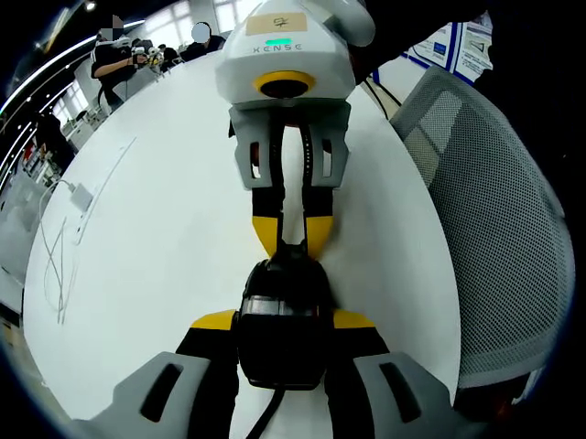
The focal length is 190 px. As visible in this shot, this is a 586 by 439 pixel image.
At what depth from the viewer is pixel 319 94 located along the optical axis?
92mm

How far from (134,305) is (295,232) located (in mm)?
207

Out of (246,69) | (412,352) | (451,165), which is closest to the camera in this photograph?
(246,69)

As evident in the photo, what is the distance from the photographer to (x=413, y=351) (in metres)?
0.129

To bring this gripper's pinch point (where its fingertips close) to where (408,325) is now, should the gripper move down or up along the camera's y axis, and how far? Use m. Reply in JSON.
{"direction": "down", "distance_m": 0.040}

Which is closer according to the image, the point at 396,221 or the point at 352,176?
the point at 396,221

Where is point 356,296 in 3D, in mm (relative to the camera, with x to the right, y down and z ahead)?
(61, 68, 162)

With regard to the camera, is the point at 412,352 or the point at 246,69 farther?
the point at 412,352

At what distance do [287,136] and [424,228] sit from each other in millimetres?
230

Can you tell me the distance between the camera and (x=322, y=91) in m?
0.087

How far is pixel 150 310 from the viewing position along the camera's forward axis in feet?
0.505

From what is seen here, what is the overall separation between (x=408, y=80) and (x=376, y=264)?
2.514m

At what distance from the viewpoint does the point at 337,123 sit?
12.2 cm

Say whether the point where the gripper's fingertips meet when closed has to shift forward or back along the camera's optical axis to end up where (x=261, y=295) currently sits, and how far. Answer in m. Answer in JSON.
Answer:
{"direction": "back", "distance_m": 0.036}

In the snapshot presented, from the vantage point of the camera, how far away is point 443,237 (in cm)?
18.2

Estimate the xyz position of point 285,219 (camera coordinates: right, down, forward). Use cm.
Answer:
(-0.5, -0.4, 20.6)

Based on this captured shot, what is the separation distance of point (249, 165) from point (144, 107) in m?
0.753

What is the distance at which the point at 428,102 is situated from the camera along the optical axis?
21.5 cm

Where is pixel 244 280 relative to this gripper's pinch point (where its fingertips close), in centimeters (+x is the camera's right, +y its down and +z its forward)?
(-4.5, -0.5, 5.6)

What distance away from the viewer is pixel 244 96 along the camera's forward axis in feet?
0.290

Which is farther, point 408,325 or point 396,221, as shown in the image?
point 396,221

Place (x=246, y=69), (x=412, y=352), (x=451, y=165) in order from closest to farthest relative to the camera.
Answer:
1. (x=246, y=69)
2. (x=412, y=352)
3. (x=451, y=165)

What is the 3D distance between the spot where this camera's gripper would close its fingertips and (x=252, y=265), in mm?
76

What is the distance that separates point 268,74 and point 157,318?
8.83 inches

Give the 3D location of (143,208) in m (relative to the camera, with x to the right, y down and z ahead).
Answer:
(-0.212, -0.020, 0.224)

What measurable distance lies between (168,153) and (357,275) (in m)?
0.350

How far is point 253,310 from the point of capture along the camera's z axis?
0.246 feet
